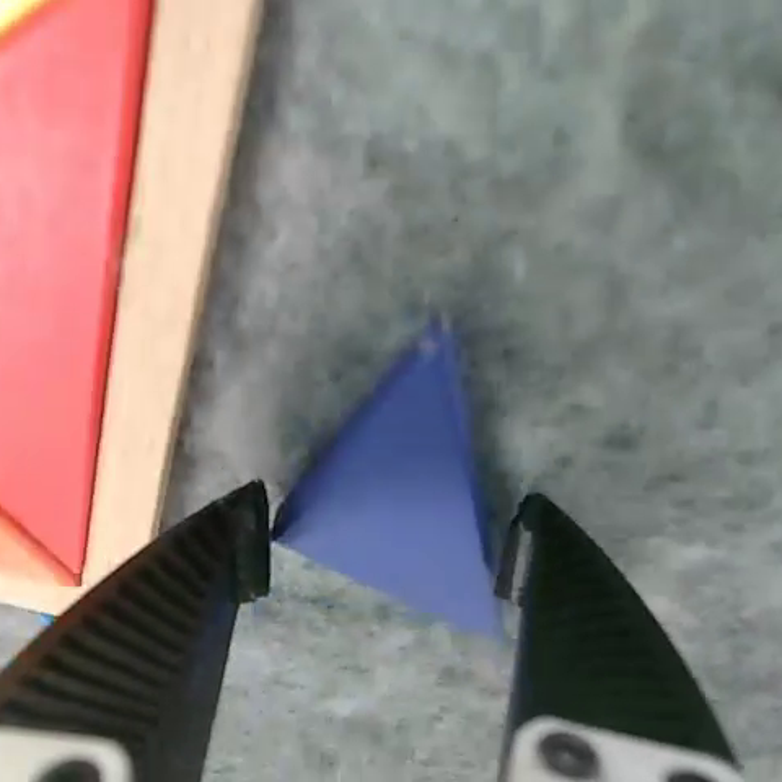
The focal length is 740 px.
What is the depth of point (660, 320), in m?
0.10
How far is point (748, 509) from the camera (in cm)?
11.6
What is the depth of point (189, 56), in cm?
7.7
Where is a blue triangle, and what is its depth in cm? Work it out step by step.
Location: (385, 512)
Edges: (281, 512), (474, 479)
Size in the image = √((474 − 281)² + (512 − 479)²) = 196 px
True size ≈ 3.2 cm
Distance from the camera = focal length × true size ÷ size in the image = 740 × 3.2 ÷ 196 = 12.1 cm
